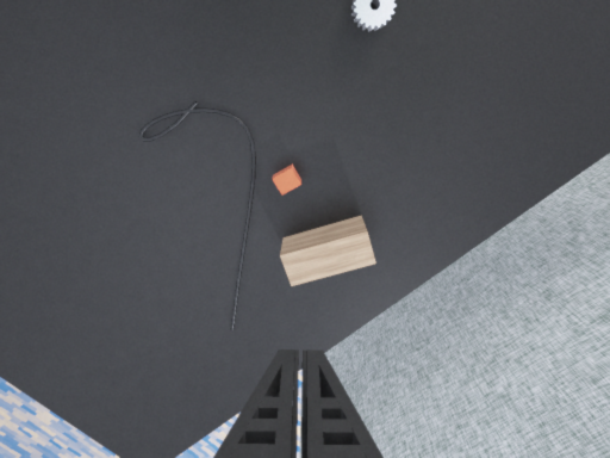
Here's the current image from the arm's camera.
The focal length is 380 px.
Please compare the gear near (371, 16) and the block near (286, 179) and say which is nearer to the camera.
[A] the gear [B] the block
A
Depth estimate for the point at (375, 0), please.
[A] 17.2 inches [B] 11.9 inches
B
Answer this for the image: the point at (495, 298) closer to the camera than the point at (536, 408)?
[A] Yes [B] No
B
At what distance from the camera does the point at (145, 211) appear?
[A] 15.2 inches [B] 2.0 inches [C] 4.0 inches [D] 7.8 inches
A
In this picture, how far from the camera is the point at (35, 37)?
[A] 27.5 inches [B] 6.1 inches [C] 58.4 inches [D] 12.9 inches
D
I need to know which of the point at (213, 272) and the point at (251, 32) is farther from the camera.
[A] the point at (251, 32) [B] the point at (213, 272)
B
